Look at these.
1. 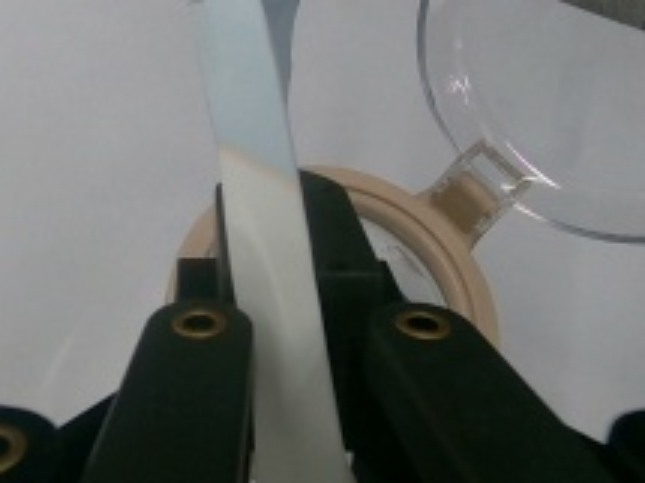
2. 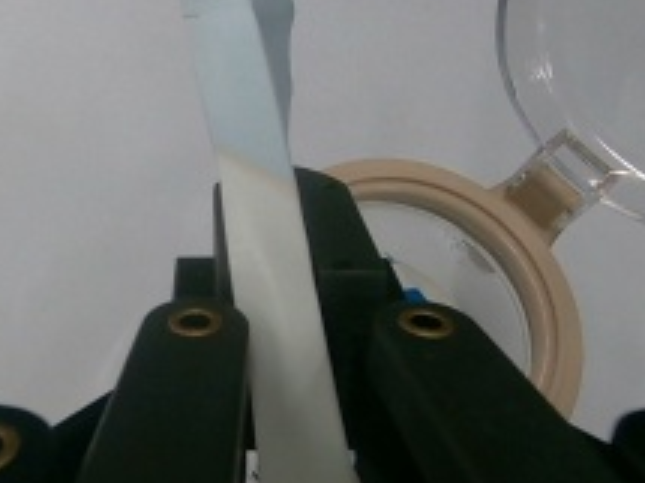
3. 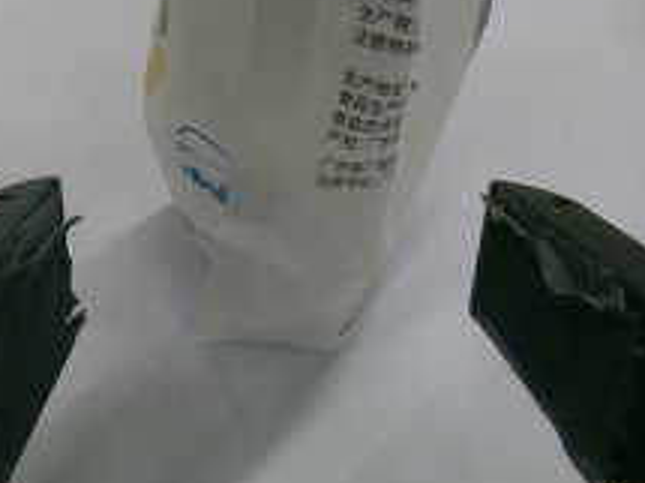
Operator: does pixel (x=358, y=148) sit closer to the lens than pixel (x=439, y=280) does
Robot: Yes
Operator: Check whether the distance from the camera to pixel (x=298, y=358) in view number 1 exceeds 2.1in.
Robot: Yes
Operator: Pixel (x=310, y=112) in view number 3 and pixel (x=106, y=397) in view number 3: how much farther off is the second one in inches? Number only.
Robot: 1.3
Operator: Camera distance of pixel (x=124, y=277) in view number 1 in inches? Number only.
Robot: 9.4
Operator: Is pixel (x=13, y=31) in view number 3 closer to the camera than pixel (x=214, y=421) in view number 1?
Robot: No
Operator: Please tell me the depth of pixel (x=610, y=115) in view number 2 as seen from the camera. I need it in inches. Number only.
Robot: 5.9
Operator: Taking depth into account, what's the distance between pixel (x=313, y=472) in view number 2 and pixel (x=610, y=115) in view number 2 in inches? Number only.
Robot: 4.4
